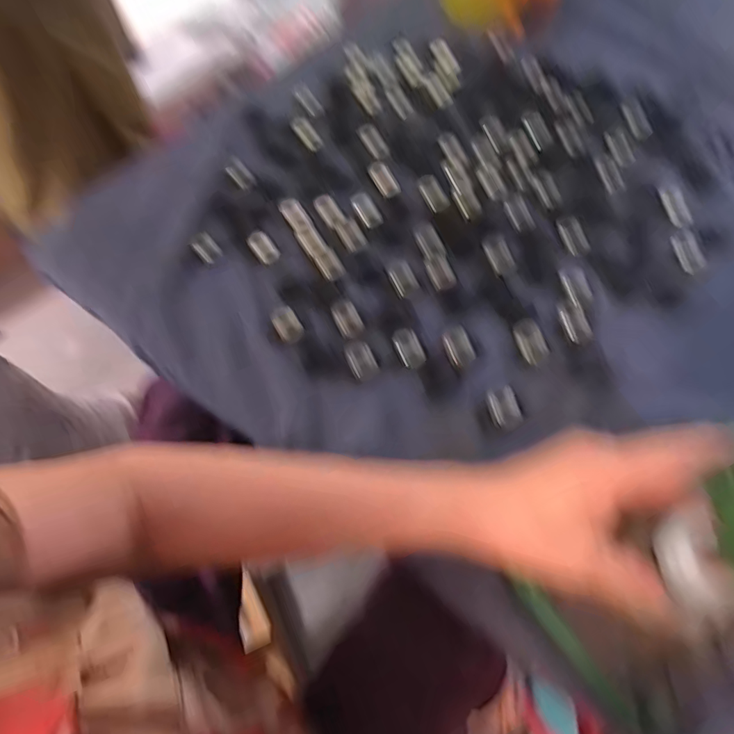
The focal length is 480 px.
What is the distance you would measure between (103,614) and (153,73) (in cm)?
129.2

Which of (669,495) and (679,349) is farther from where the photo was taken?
(679,349)

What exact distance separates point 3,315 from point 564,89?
3.589 ft

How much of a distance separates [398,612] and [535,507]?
8.68 inches

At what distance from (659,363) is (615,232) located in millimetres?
142

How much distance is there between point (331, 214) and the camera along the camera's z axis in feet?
1.606

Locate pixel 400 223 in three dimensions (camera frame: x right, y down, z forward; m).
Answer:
(0.033, -0.144, 0.479)

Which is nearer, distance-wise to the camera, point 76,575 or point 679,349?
point 76,575

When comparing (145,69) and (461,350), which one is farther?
(145,69)

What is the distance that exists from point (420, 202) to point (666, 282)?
0.237 meters

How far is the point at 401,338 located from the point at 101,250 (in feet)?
1.093

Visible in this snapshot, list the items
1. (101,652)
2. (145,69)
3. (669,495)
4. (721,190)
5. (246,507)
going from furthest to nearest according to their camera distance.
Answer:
(145,69)
(721,190)
(246,507)
(669,495)
(101,652)

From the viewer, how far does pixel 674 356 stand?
1.276 ft

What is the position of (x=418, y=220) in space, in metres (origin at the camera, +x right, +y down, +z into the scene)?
(0.051, -0.147, 0.482)

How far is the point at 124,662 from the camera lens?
223mm

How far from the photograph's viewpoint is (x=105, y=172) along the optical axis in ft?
2.338

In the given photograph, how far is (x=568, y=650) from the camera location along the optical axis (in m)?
0.290

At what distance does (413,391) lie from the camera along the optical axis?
393mm

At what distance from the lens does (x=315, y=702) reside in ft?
1.273

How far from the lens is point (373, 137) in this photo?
529 mm

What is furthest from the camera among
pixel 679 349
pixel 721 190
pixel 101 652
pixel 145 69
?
pixel 145 69

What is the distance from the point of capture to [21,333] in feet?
3.340

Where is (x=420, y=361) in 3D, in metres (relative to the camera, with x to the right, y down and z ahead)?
(0.045, -0.004, 0.401)
